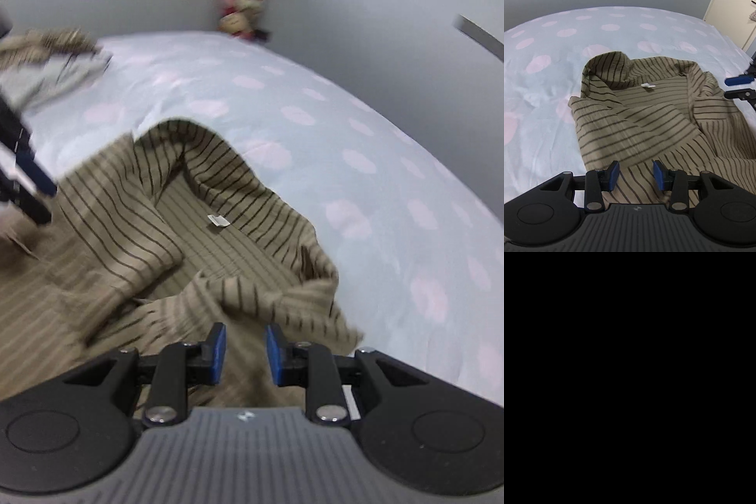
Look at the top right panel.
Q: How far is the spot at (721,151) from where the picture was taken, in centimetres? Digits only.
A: 19.6
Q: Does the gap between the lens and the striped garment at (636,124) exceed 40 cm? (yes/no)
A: no
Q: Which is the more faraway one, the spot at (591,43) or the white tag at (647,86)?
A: spot at (591,43)
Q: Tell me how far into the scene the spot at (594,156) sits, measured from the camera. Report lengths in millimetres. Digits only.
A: 155
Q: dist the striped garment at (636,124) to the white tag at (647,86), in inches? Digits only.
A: 3.4
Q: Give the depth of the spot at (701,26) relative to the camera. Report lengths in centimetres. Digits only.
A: 59.1
